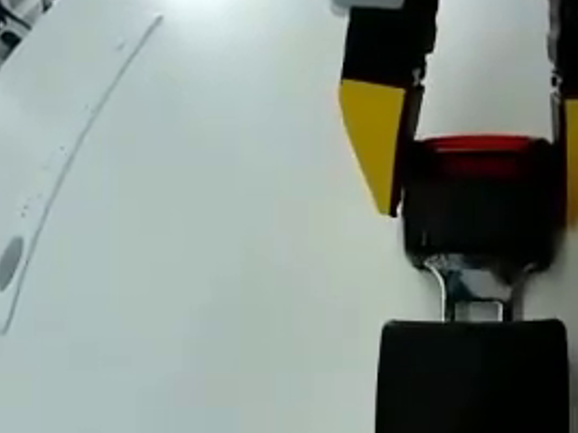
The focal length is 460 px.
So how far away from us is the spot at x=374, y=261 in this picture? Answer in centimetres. Around 16.1 centimetres.
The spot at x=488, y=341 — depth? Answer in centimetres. About 9.7 centimetres from the camera.
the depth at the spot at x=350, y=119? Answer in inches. Depth: 5.5 inches.
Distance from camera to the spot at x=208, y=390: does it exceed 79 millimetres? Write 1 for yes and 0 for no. 1
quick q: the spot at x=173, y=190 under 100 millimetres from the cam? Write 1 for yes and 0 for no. 0
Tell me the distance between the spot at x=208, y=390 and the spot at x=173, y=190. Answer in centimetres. Looks like 10.5 centimetres.
